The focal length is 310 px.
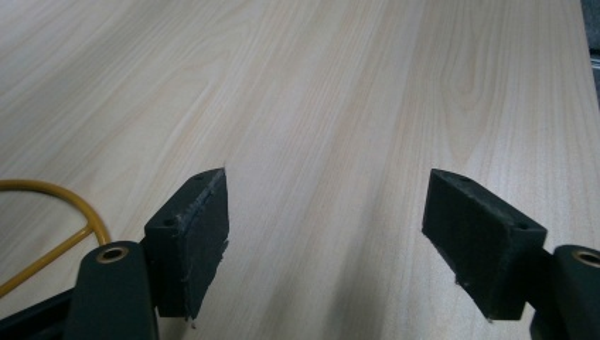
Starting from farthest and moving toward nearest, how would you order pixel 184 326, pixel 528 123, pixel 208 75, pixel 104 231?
pixel 208 75 > pixel 528 123 > pixel 104 231 > pixel 184 326

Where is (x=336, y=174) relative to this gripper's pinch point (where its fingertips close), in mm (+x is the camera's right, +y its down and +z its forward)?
(9, -5, 48)

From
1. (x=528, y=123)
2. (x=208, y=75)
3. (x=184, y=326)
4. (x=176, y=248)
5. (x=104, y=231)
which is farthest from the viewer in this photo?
(x=208, y=75)

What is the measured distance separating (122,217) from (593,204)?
230 millimetres

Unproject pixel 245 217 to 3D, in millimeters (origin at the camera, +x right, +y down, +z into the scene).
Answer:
(-27, 23, 152)

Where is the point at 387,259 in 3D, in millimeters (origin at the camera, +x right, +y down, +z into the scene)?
(39, 40, 137)

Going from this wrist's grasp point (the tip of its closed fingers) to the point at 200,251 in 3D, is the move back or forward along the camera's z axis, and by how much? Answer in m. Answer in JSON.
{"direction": "back", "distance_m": 0.035}

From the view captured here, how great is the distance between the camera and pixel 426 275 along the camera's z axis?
0.132 m

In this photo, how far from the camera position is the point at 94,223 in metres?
0.152

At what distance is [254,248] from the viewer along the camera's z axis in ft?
0.471

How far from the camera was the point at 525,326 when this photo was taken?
0.319 feet

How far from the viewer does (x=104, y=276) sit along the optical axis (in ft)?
0.199

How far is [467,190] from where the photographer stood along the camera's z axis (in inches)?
3.24

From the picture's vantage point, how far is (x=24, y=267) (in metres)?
0.145

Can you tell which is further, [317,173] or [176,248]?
[317,173]

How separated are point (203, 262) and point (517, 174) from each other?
15.6 cm

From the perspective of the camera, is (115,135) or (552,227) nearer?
(552,227)

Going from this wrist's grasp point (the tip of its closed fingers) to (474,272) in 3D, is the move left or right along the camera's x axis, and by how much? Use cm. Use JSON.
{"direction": "right", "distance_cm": 3.4}

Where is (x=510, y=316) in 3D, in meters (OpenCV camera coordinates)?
(0.050, 0.035, 0.072)

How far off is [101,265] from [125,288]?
11 mm

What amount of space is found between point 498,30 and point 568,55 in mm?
45

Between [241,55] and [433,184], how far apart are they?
0.561ft

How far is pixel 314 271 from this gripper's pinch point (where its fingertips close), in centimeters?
4.4

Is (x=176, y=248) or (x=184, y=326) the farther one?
(x=184, y=326)

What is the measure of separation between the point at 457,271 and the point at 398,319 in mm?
52

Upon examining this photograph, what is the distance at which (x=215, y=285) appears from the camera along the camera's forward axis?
136 millimetres

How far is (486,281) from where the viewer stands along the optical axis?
7.3cm
